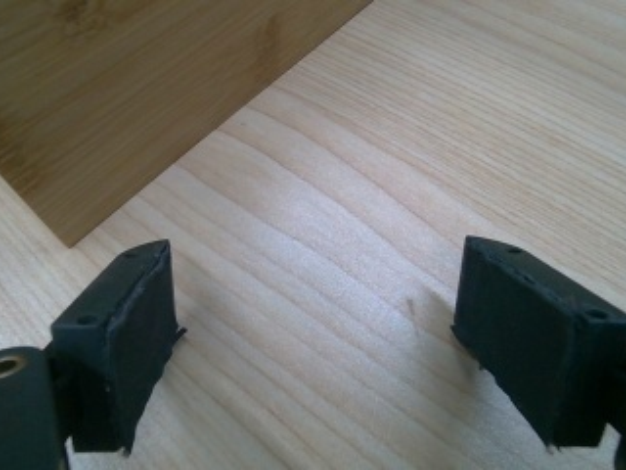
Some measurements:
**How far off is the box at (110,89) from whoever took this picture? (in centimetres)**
About 9.2 cm.

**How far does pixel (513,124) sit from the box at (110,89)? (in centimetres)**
The distance is about 12.1 cm.

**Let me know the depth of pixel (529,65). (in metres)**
Looks like 0.157 m.

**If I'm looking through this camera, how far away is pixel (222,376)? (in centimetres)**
Somewhere near 9.6 cm.

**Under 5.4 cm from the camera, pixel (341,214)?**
Nope.

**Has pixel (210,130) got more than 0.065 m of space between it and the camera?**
Yep.

